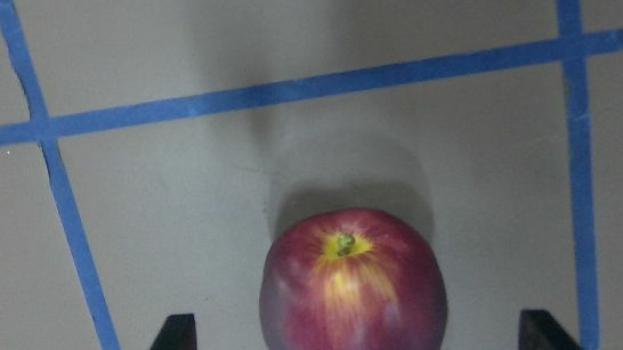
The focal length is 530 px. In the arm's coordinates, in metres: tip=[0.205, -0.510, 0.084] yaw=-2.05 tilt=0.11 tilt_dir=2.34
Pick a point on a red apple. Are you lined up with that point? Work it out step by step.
Red apple: pixel (354, 302)
Going straight down, the gripper lands at: (349, 244)
Error right in the image: about 0.001 m
Error up in the image: about -0.017 m
Image right, in the arm's axes = (cos(yaw), sin(yaw)) = (cos(-2.05), sin(-2.05)) = (-0.461, -0.887)
Image up, in the arm's axes = (-sin(yaw), cos(yaw)) = (0.887, -0.461)
Move = error right * image right + error up * image up = 0.001 * (-0.461, -0.887) + (-0.017) * (0.887, -0.461) = (-0.016, 0.007) m
Target = tip + move = (0.205, -0.510) + (-0.016, 0.007) = (0.189, -0.503) m
Distance to move = sqrt((-0.016)^2 + 0.007^2) = 0.017 m
Lined up (within 0.02 m)? 0.017 < 0.02, so yes
